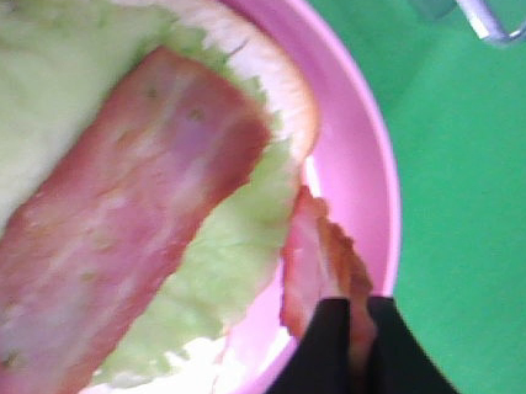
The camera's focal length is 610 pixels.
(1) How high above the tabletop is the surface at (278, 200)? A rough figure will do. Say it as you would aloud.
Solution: three centimetres
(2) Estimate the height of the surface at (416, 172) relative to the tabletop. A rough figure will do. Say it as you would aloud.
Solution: zero centimetres
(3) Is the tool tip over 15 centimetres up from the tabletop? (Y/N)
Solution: N
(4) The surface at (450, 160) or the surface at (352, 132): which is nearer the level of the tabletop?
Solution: the surface at (450, 160)
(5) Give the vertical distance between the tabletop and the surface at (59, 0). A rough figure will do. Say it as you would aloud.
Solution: three centimetres
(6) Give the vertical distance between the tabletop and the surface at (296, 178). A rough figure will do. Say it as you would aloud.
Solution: three centimetres
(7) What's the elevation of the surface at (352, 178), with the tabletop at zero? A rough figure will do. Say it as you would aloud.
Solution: two centimetres
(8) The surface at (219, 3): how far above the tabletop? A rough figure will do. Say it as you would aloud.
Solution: two centimetres
